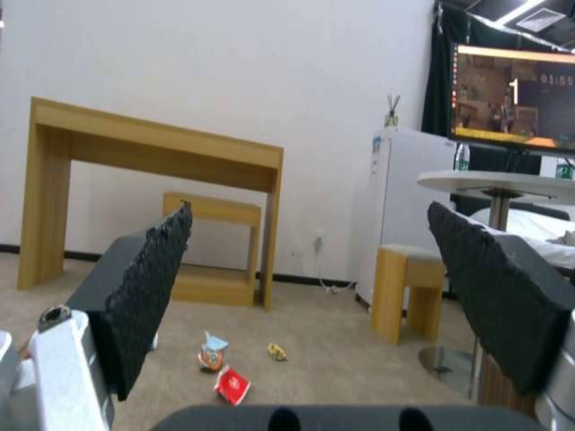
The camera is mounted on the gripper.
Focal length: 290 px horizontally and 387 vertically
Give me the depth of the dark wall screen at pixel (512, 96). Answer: about 1.144 metres
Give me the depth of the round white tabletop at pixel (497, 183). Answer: about 1.135 metres
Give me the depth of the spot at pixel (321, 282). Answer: about 2.488 metres
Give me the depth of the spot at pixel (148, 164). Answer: about 1.858 metres
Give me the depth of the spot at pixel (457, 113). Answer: about 1.151 metres
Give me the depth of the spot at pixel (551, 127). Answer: about 1.123 metres
